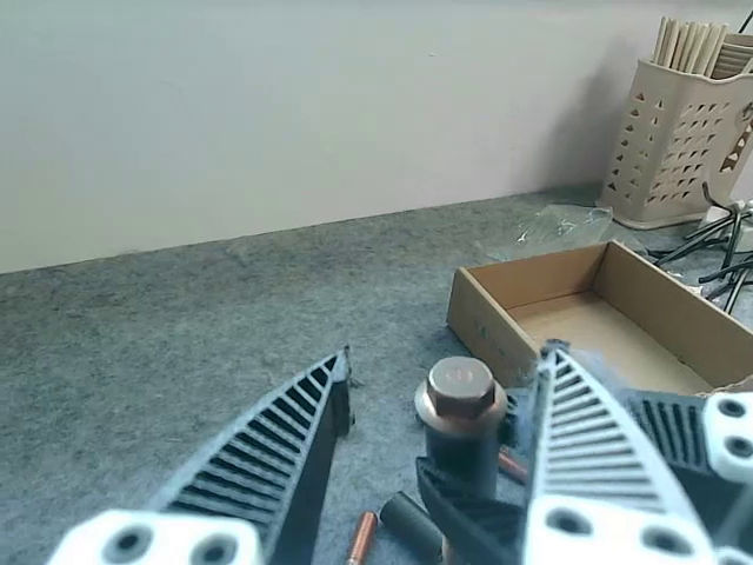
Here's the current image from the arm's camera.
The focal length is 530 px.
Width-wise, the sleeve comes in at 1.9 cm.
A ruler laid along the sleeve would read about 2.8 cm.
